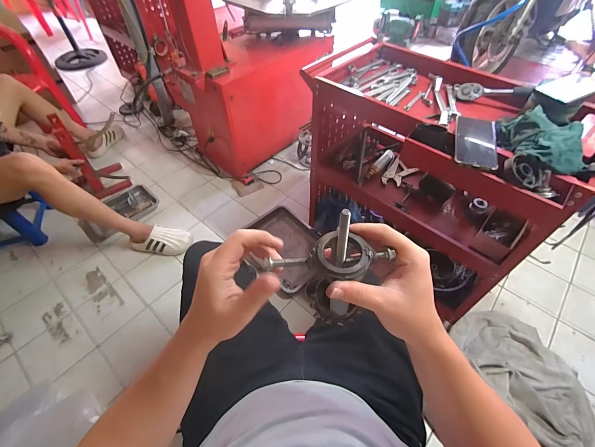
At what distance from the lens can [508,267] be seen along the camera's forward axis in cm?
71.6

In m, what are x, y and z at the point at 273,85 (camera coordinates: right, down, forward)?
(-0.126, -0.729, 1.523)

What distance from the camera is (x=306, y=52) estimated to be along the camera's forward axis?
4.713ft

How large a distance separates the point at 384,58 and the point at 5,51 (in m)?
1.996

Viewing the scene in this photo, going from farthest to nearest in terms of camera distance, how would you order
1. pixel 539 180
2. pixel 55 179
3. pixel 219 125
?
pixel 219 125 → pixel 55 179 → pixel 539 180

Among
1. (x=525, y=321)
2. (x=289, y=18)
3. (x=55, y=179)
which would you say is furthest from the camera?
(x=289, y=18)

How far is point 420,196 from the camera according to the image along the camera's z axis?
964 mm

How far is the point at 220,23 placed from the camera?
4.832 ft

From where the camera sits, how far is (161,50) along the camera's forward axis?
1605 millimetres

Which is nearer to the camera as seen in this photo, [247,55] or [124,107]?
[247,55]

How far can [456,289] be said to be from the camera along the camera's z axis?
998mm

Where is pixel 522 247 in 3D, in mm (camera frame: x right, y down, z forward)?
(530, 57, 679)

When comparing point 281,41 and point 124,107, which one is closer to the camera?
point 281,41

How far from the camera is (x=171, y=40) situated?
161.5 cm

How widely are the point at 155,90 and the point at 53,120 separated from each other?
557 mm

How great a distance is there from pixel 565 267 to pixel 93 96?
286.9 centimetres

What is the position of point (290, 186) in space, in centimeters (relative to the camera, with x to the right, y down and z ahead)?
(-3.5, -18.7, 147.2)

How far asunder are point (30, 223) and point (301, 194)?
3.938ft

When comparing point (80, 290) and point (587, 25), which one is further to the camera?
point (587, 25)

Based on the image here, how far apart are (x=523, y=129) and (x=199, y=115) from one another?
1.289 metres

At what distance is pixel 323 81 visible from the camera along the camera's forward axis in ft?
2.588

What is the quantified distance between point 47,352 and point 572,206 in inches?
58.28

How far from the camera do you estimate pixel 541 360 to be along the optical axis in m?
0.917
